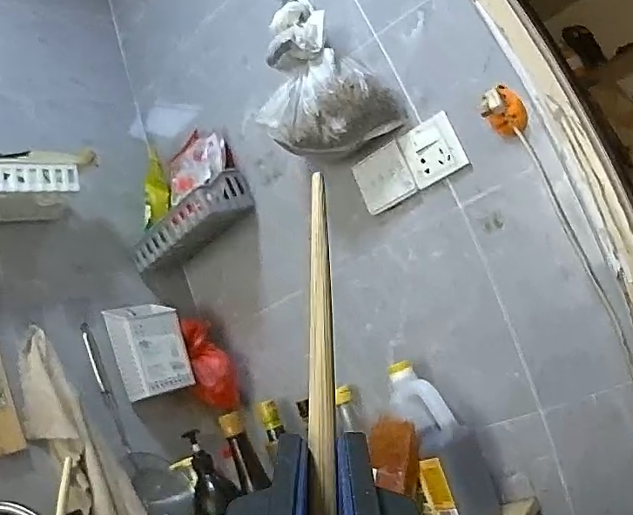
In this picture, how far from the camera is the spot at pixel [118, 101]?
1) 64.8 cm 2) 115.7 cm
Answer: 2
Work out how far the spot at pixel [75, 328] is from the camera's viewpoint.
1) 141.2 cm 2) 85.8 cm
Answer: 2
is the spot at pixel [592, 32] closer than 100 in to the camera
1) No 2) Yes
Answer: 2
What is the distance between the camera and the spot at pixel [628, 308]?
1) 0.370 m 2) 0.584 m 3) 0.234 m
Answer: 2
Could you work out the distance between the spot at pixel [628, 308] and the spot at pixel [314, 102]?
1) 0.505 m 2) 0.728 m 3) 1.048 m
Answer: 1
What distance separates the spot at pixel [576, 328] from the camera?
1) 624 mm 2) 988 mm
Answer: 1
